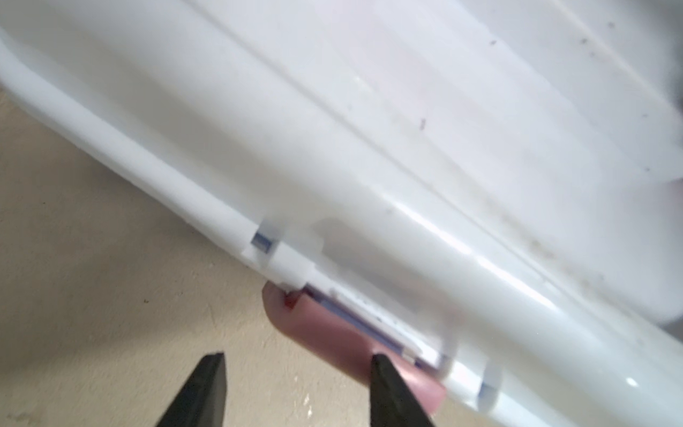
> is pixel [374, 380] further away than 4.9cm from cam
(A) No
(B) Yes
(B) Yes
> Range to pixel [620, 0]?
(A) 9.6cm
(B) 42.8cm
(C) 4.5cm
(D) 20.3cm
(A) 9.6cm
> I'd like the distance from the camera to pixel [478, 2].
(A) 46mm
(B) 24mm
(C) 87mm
(C) 87mm
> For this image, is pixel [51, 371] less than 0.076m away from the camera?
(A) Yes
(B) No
(B) No
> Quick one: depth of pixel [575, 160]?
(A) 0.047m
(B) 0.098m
(B) 0.098m
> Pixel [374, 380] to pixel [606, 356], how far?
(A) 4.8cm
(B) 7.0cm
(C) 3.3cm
(A) 4.8cm
